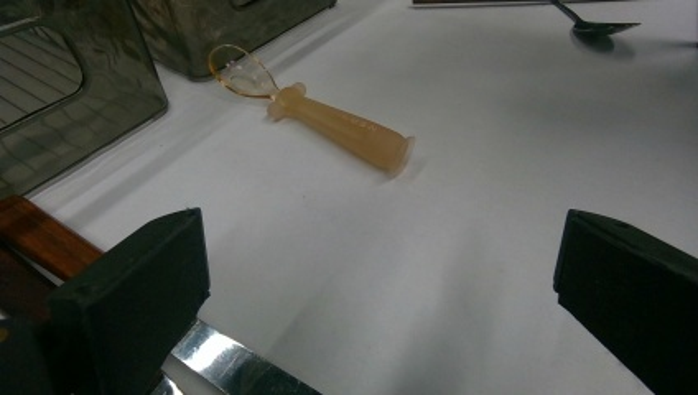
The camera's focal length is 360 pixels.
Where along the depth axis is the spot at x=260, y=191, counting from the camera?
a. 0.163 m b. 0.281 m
a.
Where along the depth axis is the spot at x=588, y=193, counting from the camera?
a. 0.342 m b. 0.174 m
b.
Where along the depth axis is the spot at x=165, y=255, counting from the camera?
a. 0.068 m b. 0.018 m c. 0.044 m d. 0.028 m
a.
